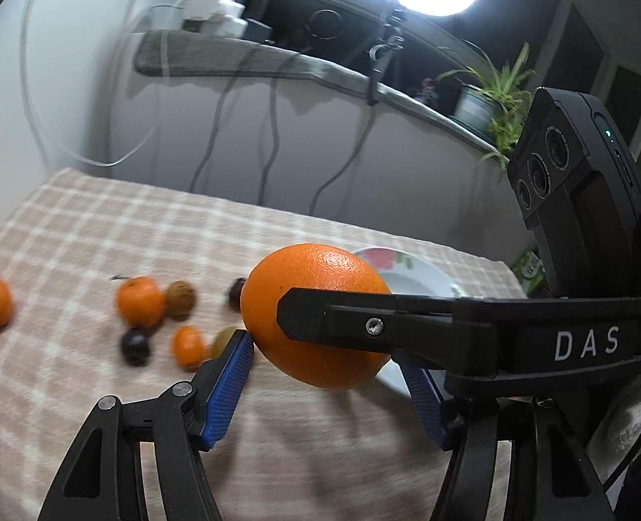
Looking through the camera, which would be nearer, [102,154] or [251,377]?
[251,377]

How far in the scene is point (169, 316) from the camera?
18.1 cm

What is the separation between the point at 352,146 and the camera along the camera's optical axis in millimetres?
481

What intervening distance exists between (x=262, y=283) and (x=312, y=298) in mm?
34

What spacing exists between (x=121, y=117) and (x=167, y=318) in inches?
16.91

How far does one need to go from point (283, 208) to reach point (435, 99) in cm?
100.1

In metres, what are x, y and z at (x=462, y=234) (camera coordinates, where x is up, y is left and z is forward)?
(0.070, -0.381, 0.671)

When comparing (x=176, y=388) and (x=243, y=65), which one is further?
(x=243, y=65)

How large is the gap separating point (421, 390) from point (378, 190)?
0.513 meters

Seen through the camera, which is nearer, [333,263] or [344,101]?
[333,263]

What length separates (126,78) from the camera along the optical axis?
30.8 centimetres

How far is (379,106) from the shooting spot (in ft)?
1.413

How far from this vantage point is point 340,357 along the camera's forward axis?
10.4cm

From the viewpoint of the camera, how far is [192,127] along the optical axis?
16.00 inches

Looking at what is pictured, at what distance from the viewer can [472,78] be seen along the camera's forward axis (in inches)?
19.12

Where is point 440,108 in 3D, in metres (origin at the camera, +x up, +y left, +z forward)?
(0.713, -0.555, 1.061)

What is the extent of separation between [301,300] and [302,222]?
25.1cm

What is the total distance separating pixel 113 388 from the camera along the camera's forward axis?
12.3cm

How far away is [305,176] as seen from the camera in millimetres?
510

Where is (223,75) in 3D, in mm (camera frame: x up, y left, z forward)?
(297, 158, 352)

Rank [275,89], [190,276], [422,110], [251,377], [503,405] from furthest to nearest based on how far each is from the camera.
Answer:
[422,110], [275,89], [190,276], [251,377], [503,405]

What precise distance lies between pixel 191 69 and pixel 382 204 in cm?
46.1

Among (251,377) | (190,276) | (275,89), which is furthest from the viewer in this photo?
(275,89)
